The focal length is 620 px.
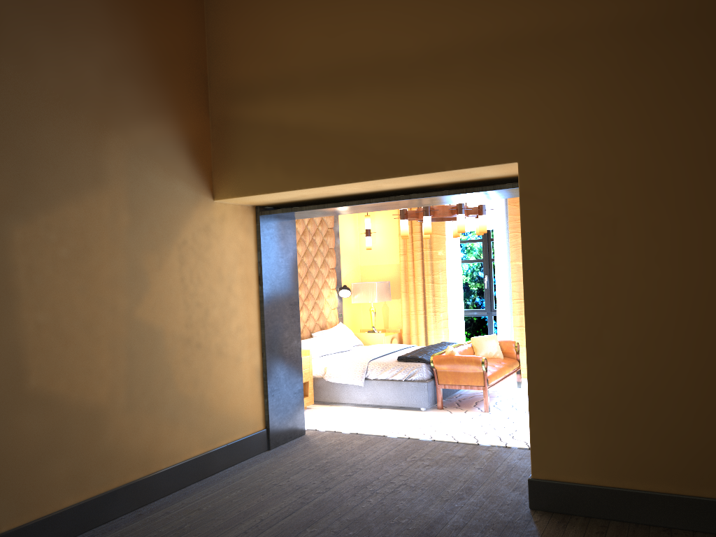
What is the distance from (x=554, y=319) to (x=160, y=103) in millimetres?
3189

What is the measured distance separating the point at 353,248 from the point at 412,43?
5.63 m

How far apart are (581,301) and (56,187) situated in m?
3.29

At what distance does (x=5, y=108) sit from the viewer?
11.6ft

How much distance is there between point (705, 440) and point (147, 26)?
15.0ft

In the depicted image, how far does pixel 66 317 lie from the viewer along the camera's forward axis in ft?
12.6

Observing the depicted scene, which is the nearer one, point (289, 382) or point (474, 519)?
point (474, 519)

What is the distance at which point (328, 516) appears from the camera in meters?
3.97

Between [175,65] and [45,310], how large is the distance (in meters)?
2.15

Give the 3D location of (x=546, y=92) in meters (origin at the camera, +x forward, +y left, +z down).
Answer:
(3.82, -1.16, -1.17)

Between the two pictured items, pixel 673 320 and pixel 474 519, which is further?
pixel 474 519

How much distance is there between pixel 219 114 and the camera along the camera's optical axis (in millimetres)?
5032

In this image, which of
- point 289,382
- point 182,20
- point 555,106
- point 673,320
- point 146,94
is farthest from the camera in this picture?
point 289,382

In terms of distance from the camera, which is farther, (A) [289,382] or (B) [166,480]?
(A) [289,382]

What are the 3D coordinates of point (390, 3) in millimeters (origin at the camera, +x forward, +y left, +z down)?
(4296, -225, -1929)

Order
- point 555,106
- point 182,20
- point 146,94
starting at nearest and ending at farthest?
point 555,106 → point 146,94 → point 182,20

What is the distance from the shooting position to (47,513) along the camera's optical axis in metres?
3.68

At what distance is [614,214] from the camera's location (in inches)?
144

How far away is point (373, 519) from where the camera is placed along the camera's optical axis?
12.8 feet

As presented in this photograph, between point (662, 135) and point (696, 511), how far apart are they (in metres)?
2.13

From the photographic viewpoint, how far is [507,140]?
3945mm

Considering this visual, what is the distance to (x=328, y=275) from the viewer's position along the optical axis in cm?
888

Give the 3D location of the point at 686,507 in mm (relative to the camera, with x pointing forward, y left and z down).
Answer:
(3510, -1859, 1278)
